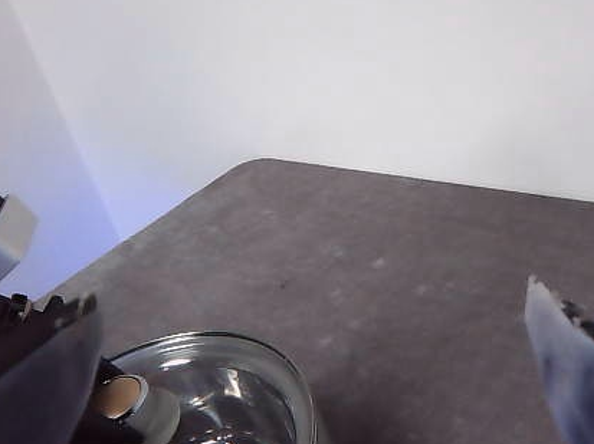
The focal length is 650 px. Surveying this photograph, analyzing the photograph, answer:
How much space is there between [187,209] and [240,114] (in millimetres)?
187

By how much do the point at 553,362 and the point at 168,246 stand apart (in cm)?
89.5

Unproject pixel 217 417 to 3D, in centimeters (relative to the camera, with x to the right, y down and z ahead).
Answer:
(-1.0, 2.5, 8.4)

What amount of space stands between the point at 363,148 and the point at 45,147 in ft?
2.500

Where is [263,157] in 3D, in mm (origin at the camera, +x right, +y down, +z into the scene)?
(-58, -114, 1135)

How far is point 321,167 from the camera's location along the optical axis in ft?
3.529

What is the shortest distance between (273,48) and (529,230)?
0.467m

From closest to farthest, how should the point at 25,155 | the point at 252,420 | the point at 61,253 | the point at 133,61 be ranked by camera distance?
the point at 252,420 < the point at 133,61 < the point at 25,155 < the point at 61,253

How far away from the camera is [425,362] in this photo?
2.099 ft

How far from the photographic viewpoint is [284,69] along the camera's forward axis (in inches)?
39.09

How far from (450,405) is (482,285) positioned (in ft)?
2.147

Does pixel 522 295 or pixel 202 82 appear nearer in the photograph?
pixel 522 295

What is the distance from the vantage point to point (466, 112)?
0.843 metres

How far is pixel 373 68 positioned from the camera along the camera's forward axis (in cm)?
89.2

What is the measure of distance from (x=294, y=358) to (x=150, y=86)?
69.6 centimetres

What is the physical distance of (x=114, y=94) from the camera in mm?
1277

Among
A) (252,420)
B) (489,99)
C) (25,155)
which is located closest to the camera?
(252,420)

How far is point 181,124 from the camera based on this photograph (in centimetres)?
120.9

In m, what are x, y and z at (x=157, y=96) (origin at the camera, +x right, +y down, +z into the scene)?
(-0.260, -0.234, 1.206)

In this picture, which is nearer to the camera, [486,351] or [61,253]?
[486,351]

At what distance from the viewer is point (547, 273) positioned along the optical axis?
0.701m

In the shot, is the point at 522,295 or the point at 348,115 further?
the point at 348,115

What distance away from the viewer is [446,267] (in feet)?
2.490
